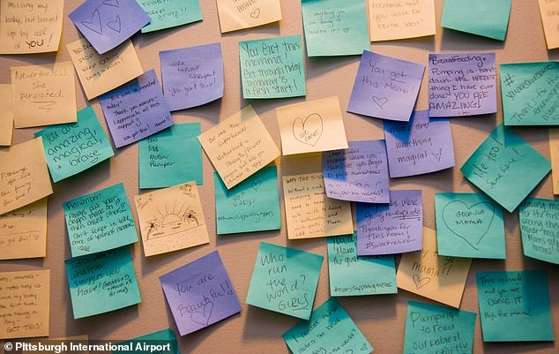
[INFO] d(the pale yellow note at <239, 146>, the purple sticky note at <199, 293>): 17.9 cm.
[INFO] the green sticky note at <506, 168> z-depth: 92.4 cm.
[INFO] estimated depth of the blue sticky note at <75, 145>: 95.2 cm.
[INFO] range to the purple sticky note at <199, 293>: 94.9 cm.
[INFO] the pale yellow note at <239, 146> distance from lens: 94.3 cm.
[INFO] distance camera to the spot at <357, 56>: 93.7 cm.
[INFO] the spot at <108, 49> distance from the green sticky note at <506, 168>: 48.3 cm.
